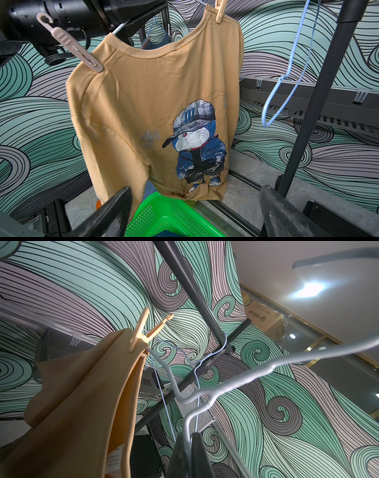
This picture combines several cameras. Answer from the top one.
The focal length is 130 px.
Input: how far left or right do the fingers have to go to be in line with the tan clothespin at (x=219, y=10)
Measure in metres. Tell me briefly.
Output: From here, 0.052 metres right.
Input: What's the distance from my viewpoint to the tan clothespin at (x=219, y=10)? Measure in metres. Tell me briefly.
Output: Roughly 0.274 metres from the viewpoint.
Input: Are the gripper fingertips closer than 0.1 metres to the pink hooked clothespin at (x=76, y=49)?
Output: no
